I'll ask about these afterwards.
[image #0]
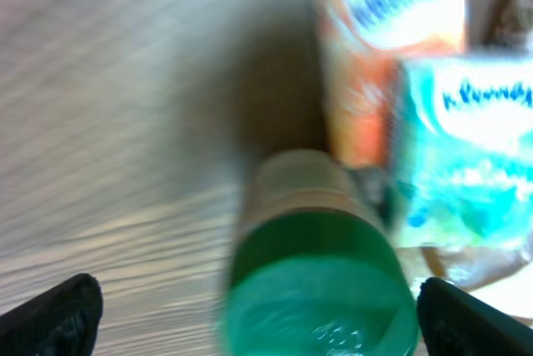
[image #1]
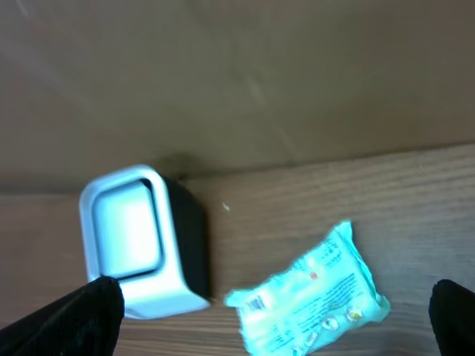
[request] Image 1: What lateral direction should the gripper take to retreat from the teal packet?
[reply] left
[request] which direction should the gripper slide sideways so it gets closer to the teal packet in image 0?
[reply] right
